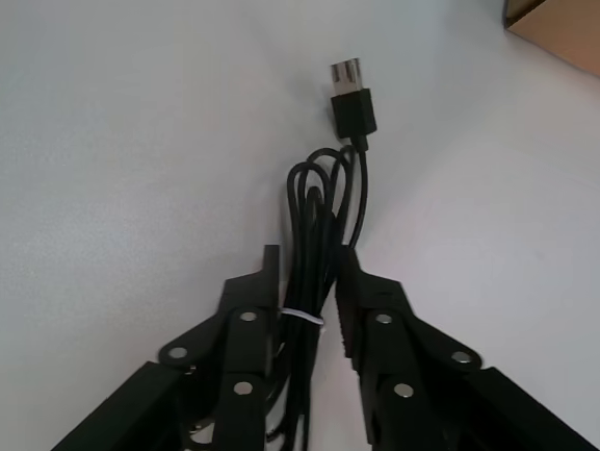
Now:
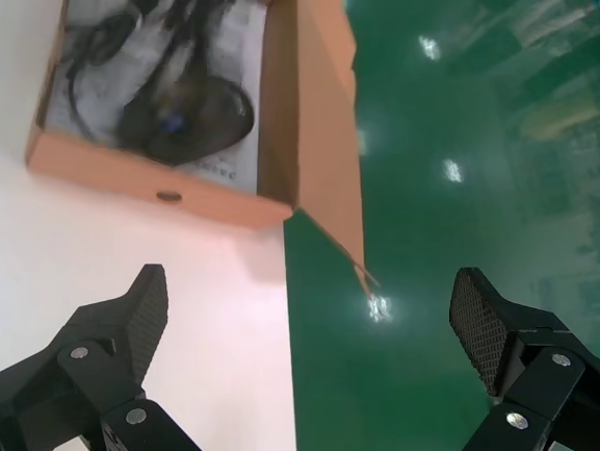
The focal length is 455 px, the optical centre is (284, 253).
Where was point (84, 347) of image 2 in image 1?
on the gripper
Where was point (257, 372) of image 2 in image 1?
out of view
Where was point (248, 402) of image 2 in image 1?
out of view
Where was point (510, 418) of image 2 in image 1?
on the gripper
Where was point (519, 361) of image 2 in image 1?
on the gripper
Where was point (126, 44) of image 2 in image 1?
out of view
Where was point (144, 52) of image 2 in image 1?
out of view
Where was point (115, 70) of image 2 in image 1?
out of view
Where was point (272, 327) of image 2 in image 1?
out of view
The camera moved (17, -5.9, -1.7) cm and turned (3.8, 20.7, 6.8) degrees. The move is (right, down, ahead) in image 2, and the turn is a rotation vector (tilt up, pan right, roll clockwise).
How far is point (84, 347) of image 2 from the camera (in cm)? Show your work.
Same point in image 1: it moves with the camera, so can't triangulate
Depth by eye ≈ 10.0 cm
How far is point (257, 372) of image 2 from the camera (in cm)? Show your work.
Same point in image 1: out of view, so can't triangulate
Depth by eye ≈ 33.7 cm
